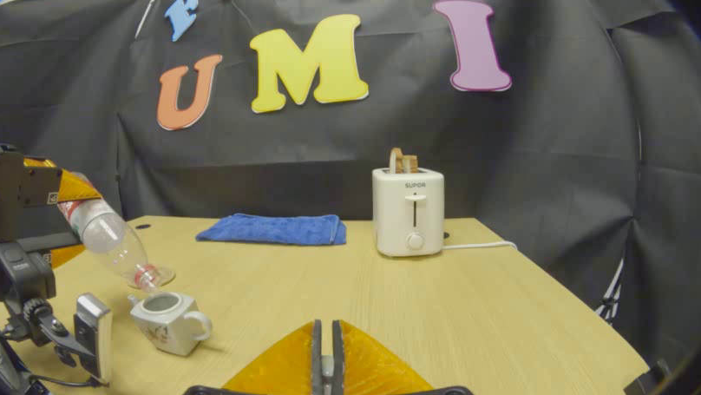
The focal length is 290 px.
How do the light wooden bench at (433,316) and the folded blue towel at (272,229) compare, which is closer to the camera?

the light wooden bench

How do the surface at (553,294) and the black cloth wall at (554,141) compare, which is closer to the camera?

the surface at (553,294)

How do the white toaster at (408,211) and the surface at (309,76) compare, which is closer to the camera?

the white toaster at (408,211)

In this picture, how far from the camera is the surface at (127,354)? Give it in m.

~0.170 m

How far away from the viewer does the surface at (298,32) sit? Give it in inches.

~26.4 in

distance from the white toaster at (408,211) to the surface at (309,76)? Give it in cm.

~50.8 cm

